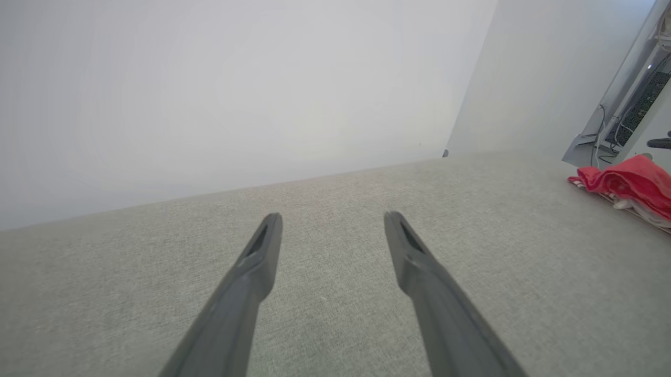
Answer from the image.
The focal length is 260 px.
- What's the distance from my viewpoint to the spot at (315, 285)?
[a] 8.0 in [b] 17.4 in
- a
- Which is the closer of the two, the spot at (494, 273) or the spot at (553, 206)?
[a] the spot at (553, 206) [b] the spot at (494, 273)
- b
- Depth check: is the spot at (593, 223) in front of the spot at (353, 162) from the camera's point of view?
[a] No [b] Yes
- b
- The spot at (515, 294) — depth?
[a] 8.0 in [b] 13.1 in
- a
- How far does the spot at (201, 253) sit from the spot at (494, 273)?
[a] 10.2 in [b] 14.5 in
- a
